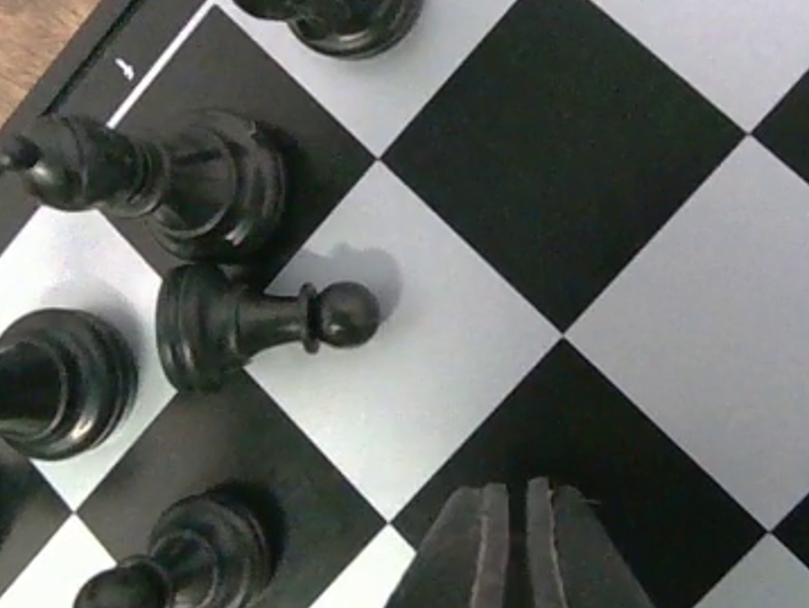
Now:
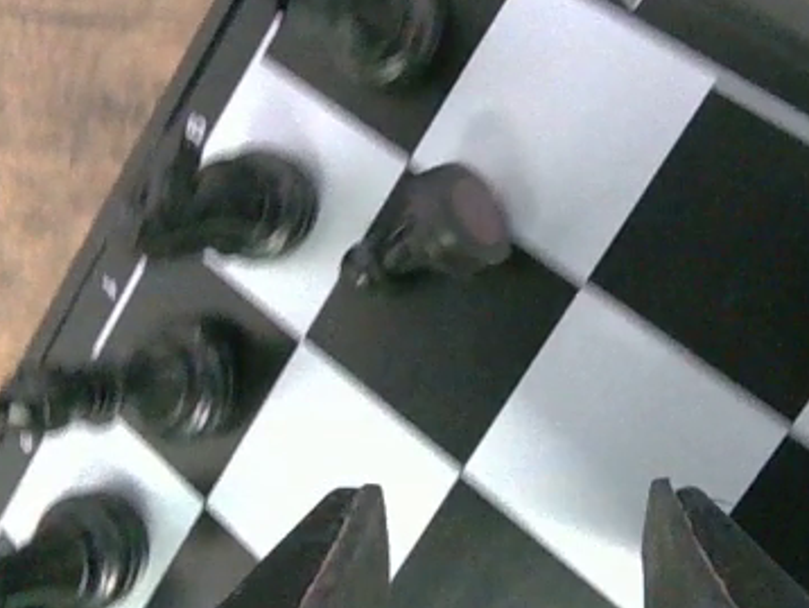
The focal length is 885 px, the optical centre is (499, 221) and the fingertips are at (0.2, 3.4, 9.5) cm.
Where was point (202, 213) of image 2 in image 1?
out of view
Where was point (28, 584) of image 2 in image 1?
out of view
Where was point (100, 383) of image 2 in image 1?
[143, 160]
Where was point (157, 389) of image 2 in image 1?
[200, 187]
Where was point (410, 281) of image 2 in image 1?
[526, 106]
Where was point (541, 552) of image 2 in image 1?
[649, 427]
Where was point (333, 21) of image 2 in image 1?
out of view
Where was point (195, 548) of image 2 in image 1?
[193, 401]
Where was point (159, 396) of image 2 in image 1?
[197, 200]
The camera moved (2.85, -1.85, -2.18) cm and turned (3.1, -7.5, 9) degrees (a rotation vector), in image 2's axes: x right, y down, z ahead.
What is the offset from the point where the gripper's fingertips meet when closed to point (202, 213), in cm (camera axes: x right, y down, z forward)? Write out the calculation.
Match in image 1: out of view, so can't triangulate
Depth by eye ≈ 11.6 cm
Right of the camera = (x - centre x) × depth / focal length = (202 - 499) × 11.6 / 885 = -3.9 cm
Down from the camera = (y - centre y) × depth / focal length = (213 - 221) × 11.6 / 885 = -0.1 cm
From the fingertips = (right, down, depth) - fingertips = (-3.9, -0.1, 11.6) - (0.2, 3.4, 9.5) = (-4.1, -3.5, 2.1) cm
Between the fingers? no
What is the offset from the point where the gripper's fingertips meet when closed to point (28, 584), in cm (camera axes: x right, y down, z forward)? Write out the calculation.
Match in image 1: out of view, so can't triangulate
Depth by eye ≈ 12.6 cm
Right of the camera = (x - centre x) × depth / focal length = (28 - 499) × 12.6 / 885 = -6.7 cm
Down from the camera = (y - centre y) × depth / focal length = (584 - 221) × 12.6 / 885 = 5.2 cm
From the fingertips = (right, down, depth) - fingertips = (-6.7, 5.2, 12.6) - (0.2, 3.4, 9.5) = (-6.9, 1.8, 3.1) cm
Between the fingers? no
